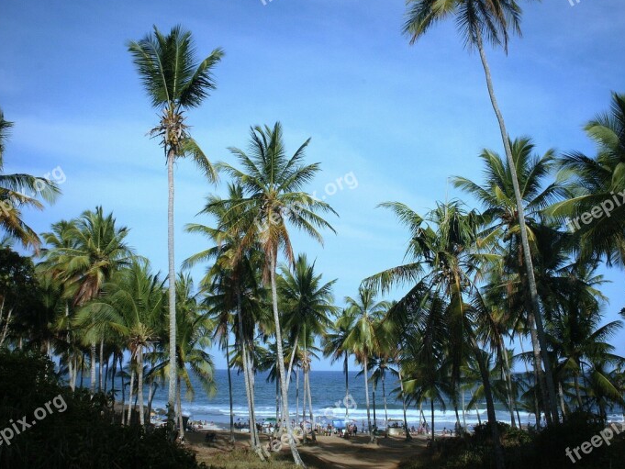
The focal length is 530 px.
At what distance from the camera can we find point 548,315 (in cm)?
2439

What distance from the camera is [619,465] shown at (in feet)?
42.0

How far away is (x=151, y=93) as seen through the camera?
18484 millimetres

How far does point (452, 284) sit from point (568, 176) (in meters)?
5.43

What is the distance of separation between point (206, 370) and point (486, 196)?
77.0 ft

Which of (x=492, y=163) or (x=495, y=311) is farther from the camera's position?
(x=495, y=311)

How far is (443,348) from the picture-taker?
63.9 ft

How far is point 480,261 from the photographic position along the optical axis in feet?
55.8

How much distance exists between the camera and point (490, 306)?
92.6 feet

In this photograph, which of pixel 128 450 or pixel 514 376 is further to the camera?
pixel 514 376

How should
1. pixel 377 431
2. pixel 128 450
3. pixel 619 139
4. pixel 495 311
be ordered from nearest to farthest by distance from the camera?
pixel 128 450
pixel 619 139
pixel 495 311
pixel 377 431

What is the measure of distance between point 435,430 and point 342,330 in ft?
96.4

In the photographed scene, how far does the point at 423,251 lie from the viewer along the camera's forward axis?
17.6 metres

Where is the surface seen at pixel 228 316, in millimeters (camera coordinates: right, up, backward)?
(-4726, -4583, -29889)

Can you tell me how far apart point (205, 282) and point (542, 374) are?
60.4ft

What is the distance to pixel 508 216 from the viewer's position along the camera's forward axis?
20.4 meters

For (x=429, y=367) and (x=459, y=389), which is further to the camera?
(x=459, y=389)

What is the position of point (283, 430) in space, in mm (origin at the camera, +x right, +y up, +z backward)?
(-1880, -12656, -34261)

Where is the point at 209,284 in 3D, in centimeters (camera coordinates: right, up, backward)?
(-595, -293, -3092)

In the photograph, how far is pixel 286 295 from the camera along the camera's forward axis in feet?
103

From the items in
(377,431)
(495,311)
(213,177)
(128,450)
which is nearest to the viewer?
(128,450)

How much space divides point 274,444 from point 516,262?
1659 centimetres

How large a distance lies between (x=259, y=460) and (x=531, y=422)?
2177 inches
